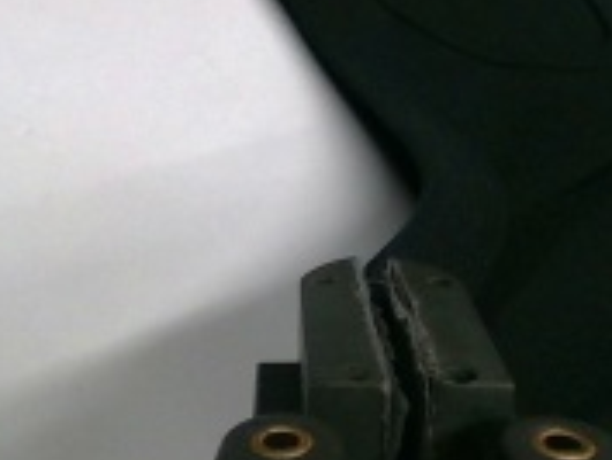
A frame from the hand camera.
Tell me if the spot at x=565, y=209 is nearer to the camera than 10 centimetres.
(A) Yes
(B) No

(B)

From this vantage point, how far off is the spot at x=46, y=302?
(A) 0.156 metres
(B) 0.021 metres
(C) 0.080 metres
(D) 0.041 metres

(A)

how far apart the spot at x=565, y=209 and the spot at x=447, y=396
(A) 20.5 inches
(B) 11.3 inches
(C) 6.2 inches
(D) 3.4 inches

(C)

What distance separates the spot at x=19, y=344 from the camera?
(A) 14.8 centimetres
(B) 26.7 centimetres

(A)

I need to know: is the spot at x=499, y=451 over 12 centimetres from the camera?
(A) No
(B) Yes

(A)

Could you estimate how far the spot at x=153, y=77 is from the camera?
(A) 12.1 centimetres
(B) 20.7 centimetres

(B)

